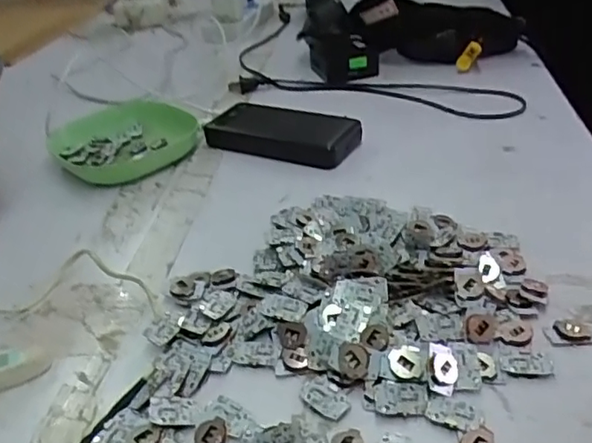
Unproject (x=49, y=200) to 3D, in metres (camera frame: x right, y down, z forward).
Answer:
(-0.235, -0.020, 0.566)

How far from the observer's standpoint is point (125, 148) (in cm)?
64.9

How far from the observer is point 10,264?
0.504 m

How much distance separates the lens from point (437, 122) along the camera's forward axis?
63.3 cm

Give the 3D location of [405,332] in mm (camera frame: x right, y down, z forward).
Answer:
(67, 68, 363)

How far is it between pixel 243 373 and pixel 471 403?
0.135 metres

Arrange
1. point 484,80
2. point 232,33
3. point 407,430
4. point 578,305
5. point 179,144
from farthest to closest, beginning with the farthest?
1. point 232,33
2. point 484,80
3. point 179,144
4. point 578,305
5. point 407,430

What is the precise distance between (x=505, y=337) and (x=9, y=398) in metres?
0.312

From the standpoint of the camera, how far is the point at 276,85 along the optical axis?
0.788 metres

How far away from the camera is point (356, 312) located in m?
0.367

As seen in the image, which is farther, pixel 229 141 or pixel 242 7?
pixel 242 7

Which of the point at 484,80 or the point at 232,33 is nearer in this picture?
the point at 484,80

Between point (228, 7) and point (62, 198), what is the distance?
55.9 centimetres

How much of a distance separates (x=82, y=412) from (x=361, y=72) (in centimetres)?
56.1

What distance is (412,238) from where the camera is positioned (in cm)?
43.6

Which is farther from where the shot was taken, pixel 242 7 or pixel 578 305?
pixel 242 7

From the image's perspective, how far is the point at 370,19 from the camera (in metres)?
0.803

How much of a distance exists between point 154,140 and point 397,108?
0.925 ft

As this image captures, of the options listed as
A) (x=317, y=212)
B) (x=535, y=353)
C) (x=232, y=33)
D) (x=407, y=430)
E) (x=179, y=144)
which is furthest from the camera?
(x=232, y=33)

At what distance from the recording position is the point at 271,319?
15.12 inches

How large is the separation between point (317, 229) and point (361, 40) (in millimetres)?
454

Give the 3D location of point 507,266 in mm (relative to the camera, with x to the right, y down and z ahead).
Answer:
(150, 32, 419)

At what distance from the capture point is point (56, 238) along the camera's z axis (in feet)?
1.694
